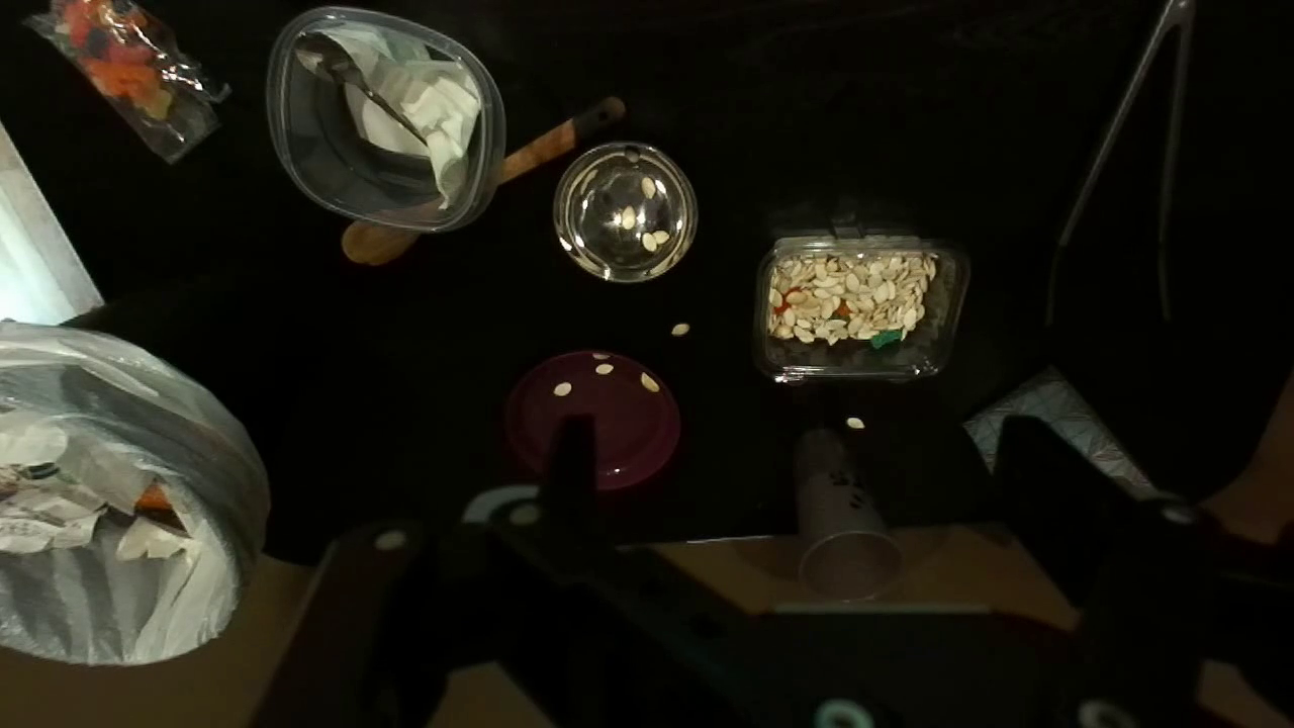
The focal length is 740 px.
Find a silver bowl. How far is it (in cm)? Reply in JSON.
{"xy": [597, 224], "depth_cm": 64.4}
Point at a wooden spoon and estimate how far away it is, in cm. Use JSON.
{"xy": [542, 153], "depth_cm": 64.4}
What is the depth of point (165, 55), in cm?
60.4
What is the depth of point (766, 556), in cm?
90.7
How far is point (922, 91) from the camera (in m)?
0.621
